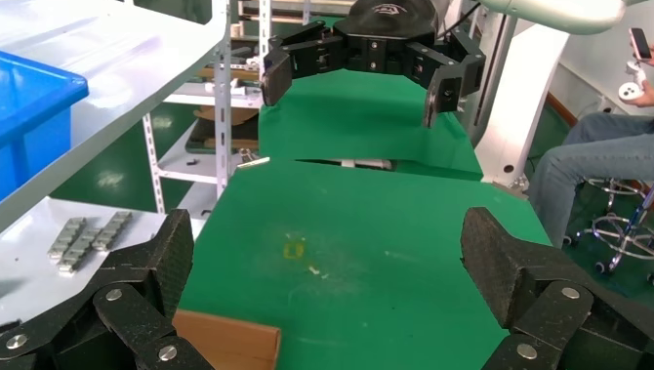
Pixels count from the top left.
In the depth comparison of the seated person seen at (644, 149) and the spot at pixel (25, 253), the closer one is the spot at pixel (25, 253).
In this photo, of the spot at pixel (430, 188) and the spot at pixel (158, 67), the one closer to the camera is the spot at pixel (158, 67).
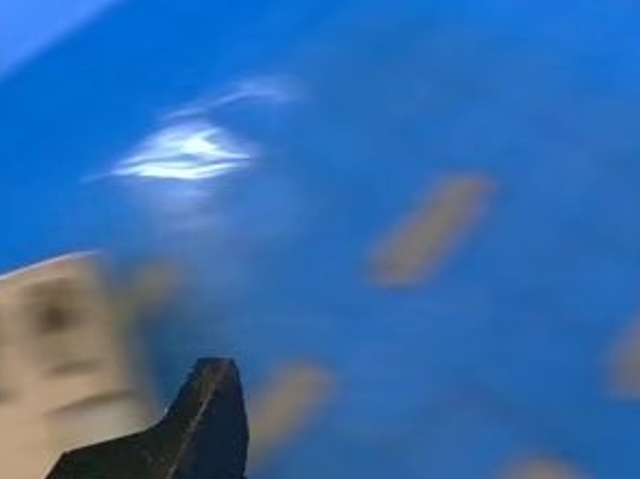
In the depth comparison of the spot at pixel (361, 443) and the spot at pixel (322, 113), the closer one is the spot at pixel (361, 443).
